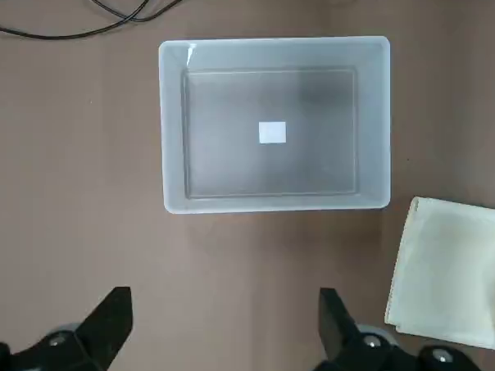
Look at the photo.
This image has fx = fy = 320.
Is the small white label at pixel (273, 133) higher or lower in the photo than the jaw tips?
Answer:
The small white label at pixel (273, 133) is higher in the photo.
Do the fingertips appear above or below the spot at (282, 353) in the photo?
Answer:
The fingertips appear above the spot at (282, 353) in the photo.
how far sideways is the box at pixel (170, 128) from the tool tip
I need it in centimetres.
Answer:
From here, 10.6 cm left.
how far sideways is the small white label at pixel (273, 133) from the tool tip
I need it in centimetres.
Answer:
From here, 5.2 cm right.
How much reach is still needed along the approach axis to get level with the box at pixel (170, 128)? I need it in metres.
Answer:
0.329 m or so.
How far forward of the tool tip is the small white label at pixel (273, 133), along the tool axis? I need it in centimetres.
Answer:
40.9 cm ahead.
